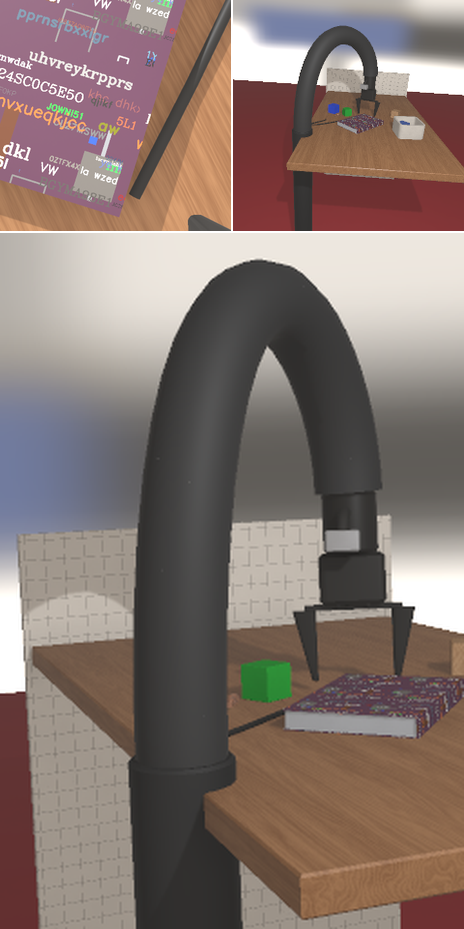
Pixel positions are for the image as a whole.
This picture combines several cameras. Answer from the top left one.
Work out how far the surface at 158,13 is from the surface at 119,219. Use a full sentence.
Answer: In the real scene, the surface at 158,13 and the surface at 119,219 are separated by 4 inches, point to point.
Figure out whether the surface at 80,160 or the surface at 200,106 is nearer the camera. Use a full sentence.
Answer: In this photo, of the surface at 200,106 and the surface at 80,160, the one closer to the camera is the surface at 80,160.
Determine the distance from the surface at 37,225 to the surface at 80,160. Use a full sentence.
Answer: The segment joining the surface at 37,225 and the surface at 80,160 has a length of 2 inches.
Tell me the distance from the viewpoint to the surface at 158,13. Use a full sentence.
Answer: From where the picture was taken, the surface at 158,13 is about 6 inches away.
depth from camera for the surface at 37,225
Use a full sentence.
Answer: The z-distance from the camera to the surface at 37,225 is 6 inches.
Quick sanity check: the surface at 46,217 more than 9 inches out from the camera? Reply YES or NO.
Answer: NO
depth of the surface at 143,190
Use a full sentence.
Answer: As far as I can tell, the surface at 143,190 is 6 inches from the camera.
